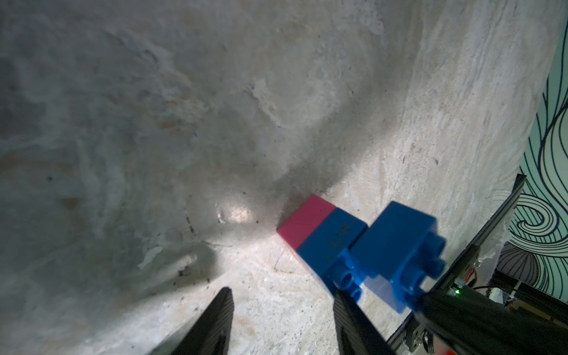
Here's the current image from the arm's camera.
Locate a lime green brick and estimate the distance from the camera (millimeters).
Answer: not visible
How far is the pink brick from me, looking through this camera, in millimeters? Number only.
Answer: 112
